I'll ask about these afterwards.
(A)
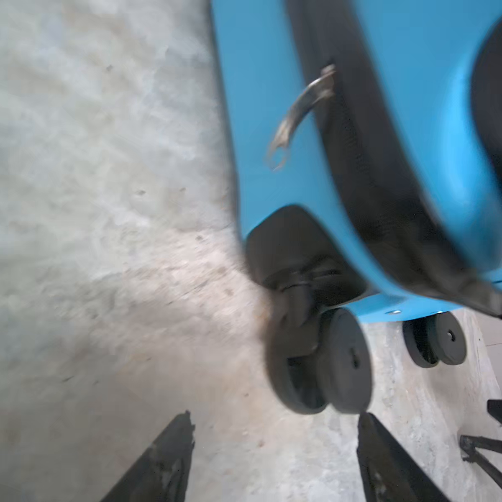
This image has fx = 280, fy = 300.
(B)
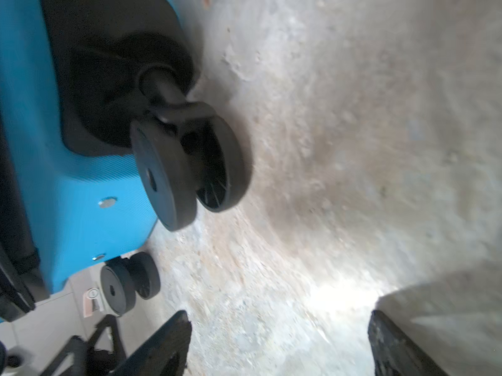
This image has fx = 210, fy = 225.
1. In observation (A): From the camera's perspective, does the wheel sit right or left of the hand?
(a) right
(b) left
(a) right
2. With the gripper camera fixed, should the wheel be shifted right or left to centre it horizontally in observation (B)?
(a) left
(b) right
(b) right
